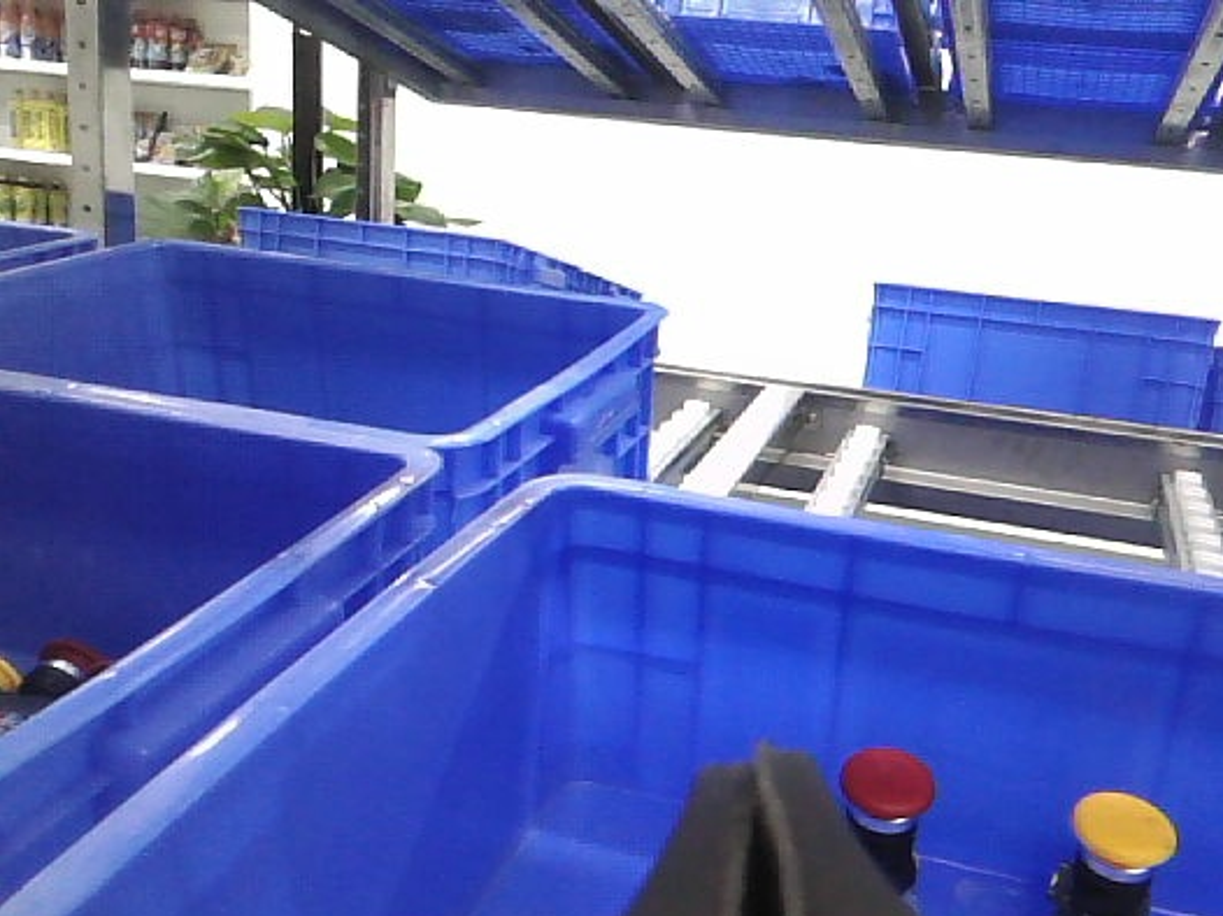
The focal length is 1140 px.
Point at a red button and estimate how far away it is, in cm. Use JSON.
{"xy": [884, 779], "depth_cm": 43.6}
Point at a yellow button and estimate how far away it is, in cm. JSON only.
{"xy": [1126, 831], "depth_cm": 41.4}
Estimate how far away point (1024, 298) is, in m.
1.153
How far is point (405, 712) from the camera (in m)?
0.381
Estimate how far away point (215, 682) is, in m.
0.355
